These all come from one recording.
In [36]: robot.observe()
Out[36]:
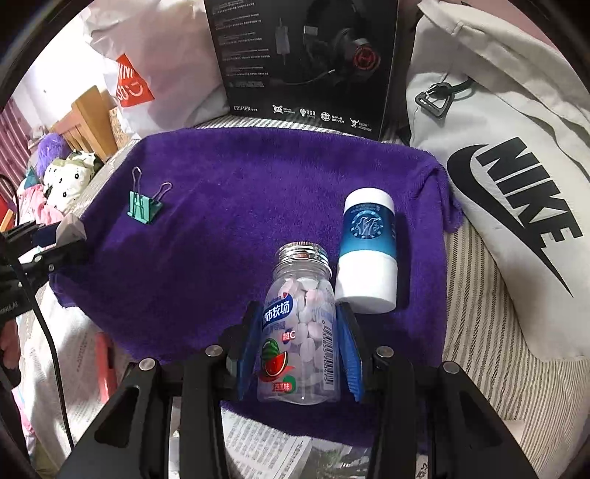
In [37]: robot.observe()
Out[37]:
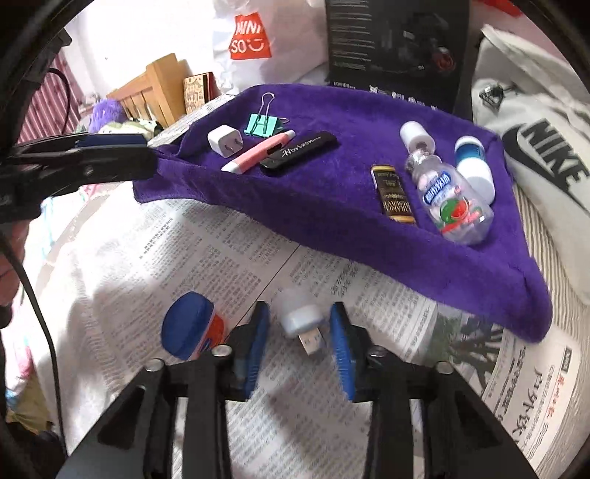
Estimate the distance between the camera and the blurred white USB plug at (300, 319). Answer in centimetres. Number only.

10.4

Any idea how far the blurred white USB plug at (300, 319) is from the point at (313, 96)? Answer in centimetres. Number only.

27.6

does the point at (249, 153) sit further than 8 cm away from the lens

yes

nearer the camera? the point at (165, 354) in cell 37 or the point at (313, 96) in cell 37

point at (165, 354) in cell 37

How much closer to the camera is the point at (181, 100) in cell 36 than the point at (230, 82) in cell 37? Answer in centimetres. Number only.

10.4

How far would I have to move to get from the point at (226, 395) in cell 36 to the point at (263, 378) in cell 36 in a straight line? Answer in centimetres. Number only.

2.8

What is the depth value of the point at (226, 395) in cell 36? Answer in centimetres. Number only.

6.2

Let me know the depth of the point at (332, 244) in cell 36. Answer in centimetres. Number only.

15.9

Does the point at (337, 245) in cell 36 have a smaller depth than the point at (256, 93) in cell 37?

yes

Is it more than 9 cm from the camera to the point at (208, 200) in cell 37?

yes

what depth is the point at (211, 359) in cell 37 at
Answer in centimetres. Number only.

7.0

